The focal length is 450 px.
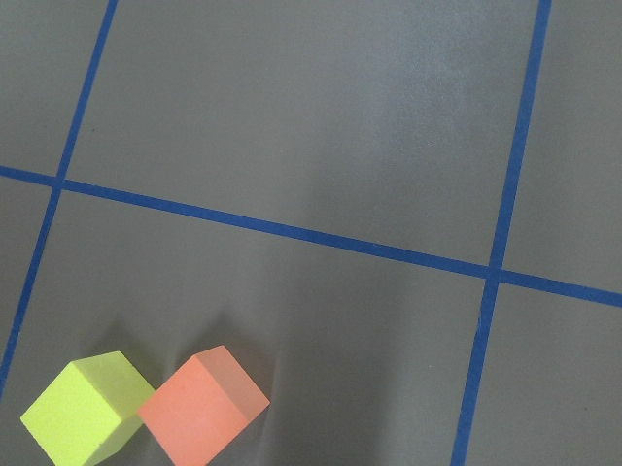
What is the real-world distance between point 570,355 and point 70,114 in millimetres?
489

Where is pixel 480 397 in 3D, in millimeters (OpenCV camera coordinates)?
(131, 129, 346)

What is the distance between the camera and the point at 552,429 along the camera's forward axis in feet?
1.10

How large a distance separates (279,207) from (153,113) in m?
0.15

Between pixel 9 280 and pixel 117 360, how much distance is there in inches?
5.64

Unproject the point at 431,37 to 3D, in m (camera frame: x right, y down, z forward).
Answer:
(0.104, -0.168, 0.388)

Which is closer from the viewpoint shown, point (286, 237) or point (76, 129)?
point (286, 237)

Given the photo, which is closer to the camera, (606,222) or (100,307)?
(606,222)

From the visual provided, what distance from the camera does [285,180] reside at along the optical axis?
393 millimetres

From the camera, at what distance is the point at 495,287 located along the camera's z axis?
0.35 m

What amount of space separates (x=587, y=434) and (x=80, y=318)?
0.43 meters

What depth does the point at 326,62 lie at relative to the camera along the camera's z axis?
40.0 centimetres

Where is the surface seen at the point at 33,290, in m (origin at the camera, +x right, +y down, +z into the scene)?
(-0.259, 0.056, 0.418)

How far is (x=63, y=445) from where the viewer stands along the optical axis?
32.8 cm

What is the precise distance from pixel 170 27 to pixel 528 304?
1.325 feet

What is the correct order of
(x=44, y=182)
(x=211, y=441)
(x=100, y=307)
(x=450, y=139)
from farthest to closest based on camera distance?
(x=44, y=182)
(x=100, y=307)
(x=450, y=139)
(x=211, y=441)

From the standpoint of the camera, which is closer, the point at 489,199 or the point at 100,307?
the point at 489,199

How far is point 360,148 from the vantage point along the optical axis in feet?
1.26

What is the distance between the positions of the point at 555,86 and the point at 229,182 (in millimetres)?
285

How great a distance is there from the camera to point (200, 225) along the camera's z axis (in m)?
0.40

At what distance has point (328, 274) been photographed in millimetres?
377

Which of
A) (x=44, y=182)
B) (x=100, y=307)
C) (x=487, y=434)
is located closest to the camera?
(x=487, y=434)

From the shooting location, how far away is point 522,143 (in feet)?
1.20
